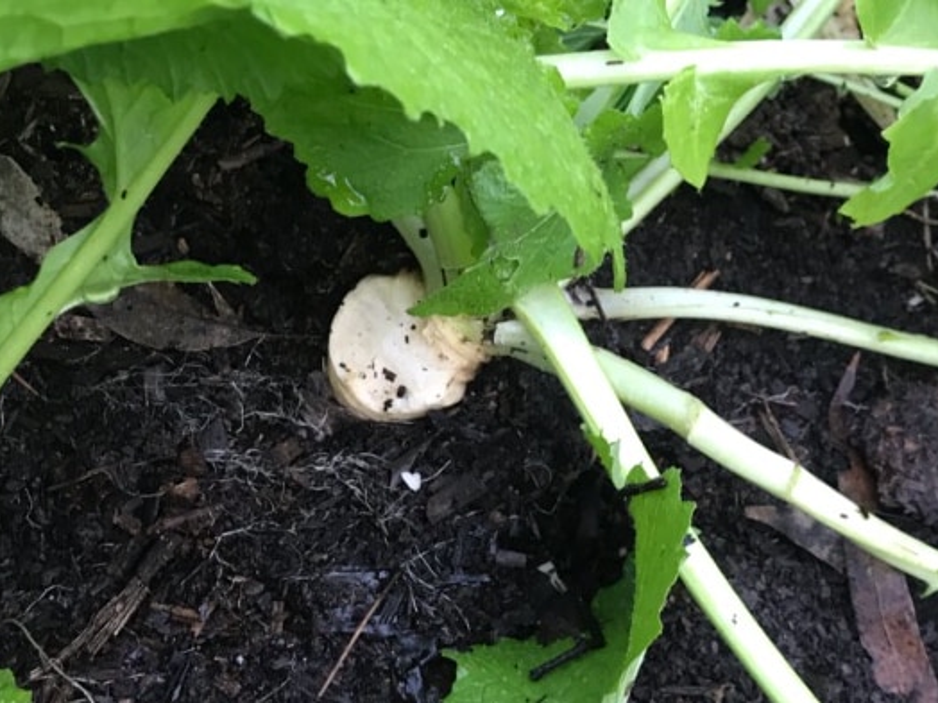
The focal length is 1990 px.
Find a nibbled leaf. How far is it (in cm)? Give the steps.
Location: (505, 251)
Opposite edges: (464, 313), (532, 211)
Apparent size = sqrt((532 - 464)^2 + (313 - 211)^2) = 123 px
Actual size ≈ 3.6 cm
Distance = focal length * actual size / apparent size = 1990 * 3.6 / 123 = 58.2 cm
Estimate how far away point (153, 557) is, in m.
0.627
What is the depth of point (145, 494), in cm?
63.1
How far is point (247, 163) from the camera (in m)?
0.658
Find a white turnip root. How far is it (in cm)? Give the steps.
Location: (400, 353)
Opposite edges: (332, 331), (475, 374)
Apparent size = sqrt((475 - 332)^2 + (374 - 331)^2) = 149 px
Actual size ≈ 4.9 cm
Distance = focal length * actual size / apparent size = 1990 * 4.9 / 149 = 65.4 cm
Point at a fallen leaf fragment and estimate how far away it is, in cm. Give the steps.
Location: (169, 321)
Opposite edges: (92, 306), (255, 337)
Apparent size = sqrt((255 - 92)^2 + (337 - 306)^2) = 166 px
Actual size ≈ 5.4 cm
Distance = focal length * actual size / apparent size = 1990 * 5.4 / 166 = 64.7 cm
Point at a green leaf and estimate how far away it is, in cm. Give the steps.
Location: (298, 110)
Opposite edges: (65, 56), (448, 177)
Apparent size = sqrt((448 - 65)^2 + (177 - 56)^2) = 402 px
Actual size ≈ 11.1 cm
Distance = focal length * actual size / apparent size = 1990 * 11.1 / 402 = 54.9 cm
